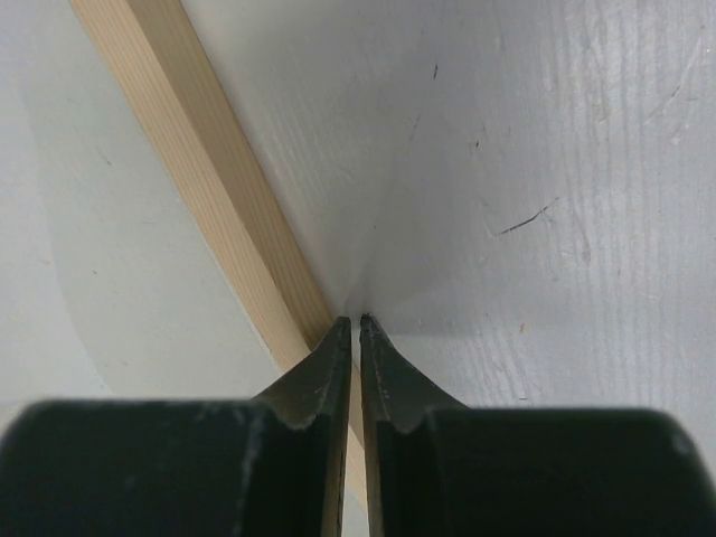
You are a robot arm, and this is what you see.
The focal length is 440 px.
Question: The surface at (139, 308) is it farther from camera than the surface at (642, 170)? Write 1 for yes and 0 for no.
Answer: 1

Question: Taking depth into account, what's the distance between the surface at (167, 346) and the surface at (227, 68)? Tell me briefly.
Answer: I'd say 12.5 cm.

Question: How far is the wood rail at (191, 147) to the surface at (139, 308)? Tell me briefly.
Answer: About 9.1 cm apart.

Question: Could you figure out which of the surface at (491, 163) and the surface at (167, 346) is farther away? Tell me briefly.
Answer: The surface at (167, 346) is deeper.

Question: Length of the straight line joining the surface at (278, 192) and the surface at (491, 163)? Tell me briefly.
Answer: Somewhere around 6.3 cm.

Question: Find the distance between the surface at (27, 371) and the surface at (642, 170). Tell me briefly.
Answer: It's about 29.2 cm.

